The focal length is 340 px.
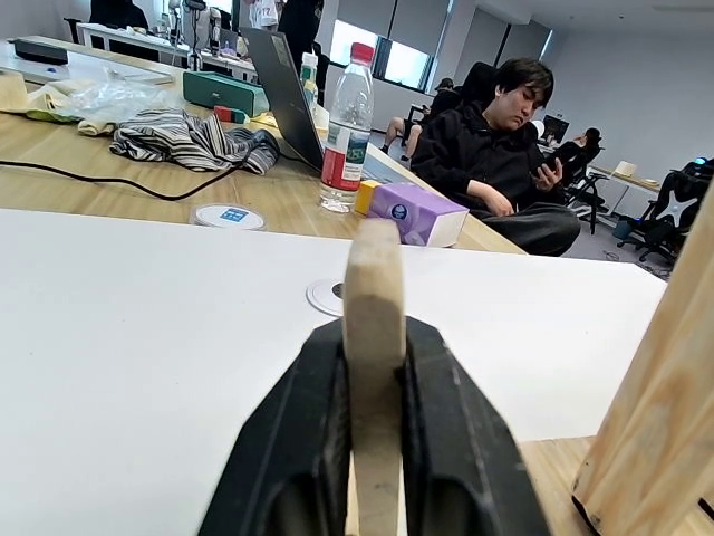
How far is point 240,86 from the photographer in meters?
0.948

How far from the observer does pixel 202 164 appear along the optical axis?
541 mm

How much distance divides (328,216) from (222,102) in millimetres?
707

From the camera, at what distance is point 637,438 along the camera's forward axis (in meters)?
0.143

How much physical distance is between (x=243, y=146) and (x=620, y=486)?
0.691 m

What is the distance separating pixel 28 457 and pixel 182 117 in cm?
58.9

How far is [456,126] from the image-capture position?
122.2cm

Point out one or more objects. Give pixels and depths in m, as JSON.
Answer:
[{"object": "loose leg", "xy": [375, 334], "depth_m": 0.067}]

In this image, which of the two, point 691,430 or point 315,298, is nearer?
point 691,430

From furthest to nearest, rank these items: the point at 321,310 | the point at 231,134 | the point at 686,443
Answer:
the point at 231,134
the point at 321,310
the point at 686,443

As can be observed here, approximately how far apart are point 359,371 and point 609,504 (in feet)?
0.558

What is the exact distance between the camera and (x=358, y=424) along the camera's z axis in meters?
0.076

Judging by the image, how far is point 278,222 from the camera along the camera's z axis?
45.4cm

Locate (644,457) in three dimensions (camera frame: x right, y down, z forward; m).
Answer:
(0.116, 0.069, 0.141)

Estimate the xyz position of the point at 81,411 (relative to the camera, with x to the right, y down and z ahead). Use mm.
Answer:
(-145, 60, 171)

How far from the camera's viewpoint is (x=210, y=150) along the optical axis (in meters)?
0.584

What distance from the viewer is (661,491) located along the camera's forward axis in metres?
0.137

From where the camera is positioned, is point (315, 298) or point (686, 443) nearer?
point (686, 443)
